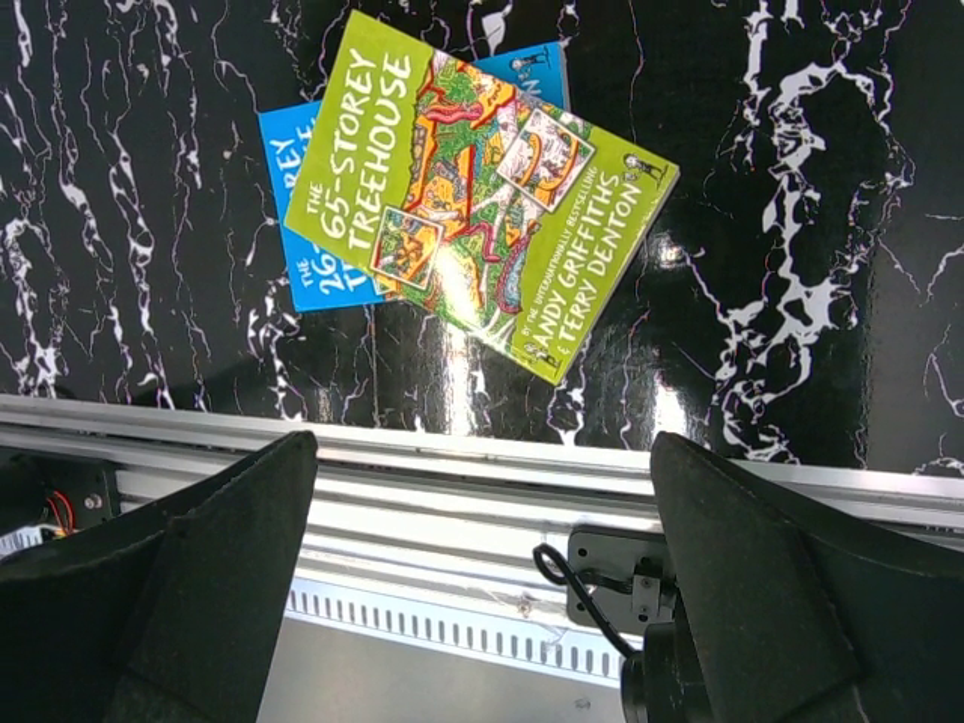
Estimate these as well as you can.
The green book at pixel (490, 207) or the blue book at pixel (326, 282): which one is nearer the camera?
Of the green book at pixel (490, 207) and the blue book at pixel (326, 282), the camera is closer to the green book.
Not the length, the width: how wide is the green book at pixel (490, 207)? Roughly is fine.
Edge to edge, the green book at pixel (490, 207) spans 127 millimetres.
Next: overall length of the green book at pixel (490, 207). Roughly is fine.
The overall length of the green book at pixel (490, 207) works out to 196 millimetres.
distance the green book at pixel (490, 207) and the blue book at pixel (326, 282)
Roughly is fine.
Going straight from the green book at pixel (490, 207) to the blue book at pixel (326, 282) covers 132 millimetres.
